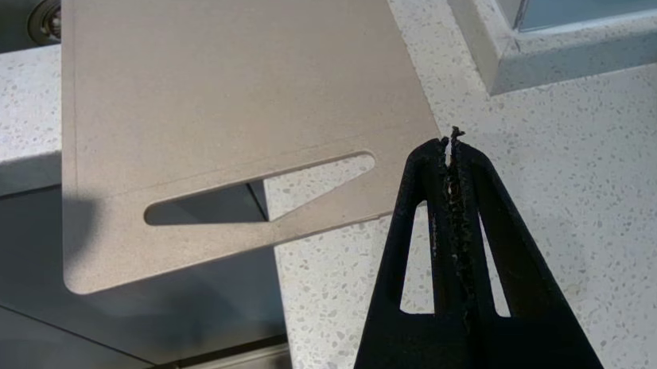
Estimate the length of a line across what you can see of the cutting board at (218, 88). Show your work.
Real span: about 26.4 cm
Opposite edges: (61, 92), (421, 85)
Span in the image = sqrt((421 - 61)^2 + (92 - 85)^2) = 360 px
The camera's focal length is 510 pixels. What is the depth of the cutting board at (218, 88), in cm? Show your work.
Depth = focal length * real span / span in the image = 510 * 26.4 / 360 = 37.4 cm
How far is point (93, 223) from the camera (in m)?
0.318
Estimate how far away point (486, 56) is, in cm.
36.0
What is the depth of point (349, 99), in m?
0.366
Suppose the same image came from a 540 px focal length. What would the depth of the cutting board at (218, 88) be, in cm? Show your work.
Depth = focal length * real span / span in the image = 540 * 26.4 / 360 = 39.6 cm
